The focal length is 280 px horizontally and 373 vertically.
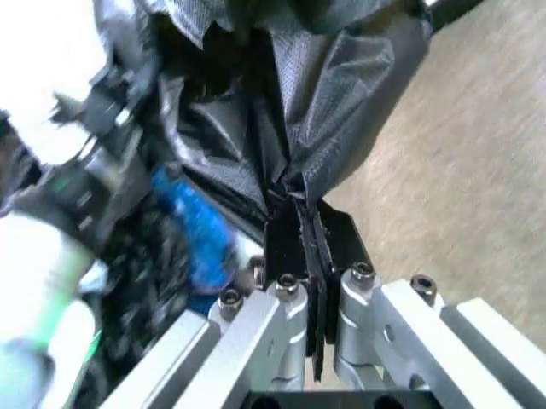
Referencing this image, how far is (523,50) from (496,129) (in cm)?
10.2

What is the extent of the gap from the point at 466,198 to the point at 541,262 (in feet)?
0.370

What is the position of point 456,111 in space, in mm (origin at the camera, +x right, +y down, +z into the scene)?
(334, -130, 488)

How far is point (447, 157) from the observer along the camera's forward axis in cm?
48.5

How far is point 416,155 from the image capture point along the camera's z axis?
51.6 centimetres

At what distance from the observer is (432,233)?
1.526 feet

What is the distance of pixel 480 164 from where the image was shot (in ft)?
1.471

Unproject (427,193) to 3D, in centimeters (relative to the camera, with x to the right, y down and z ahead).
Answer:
(28.4, -2.0, 49.2)

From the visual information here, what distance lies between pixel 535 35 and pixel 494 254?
0.269 m

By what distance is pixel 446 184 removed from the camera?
47.6 cm

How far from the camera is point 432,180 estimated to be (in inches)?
19.38

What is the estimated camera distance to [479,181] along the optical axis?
44.5 cm

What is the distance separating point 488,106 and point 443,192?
0.126 metres

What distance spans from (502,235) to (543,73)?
19.5cm

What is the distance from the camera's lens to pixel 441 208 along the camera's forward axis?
473mm

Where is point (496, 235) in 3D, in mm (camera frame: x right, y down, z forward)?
(344, 31, 415)

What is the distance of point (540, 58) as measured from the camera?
421mm

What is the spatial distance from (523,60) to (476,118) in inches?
3.43
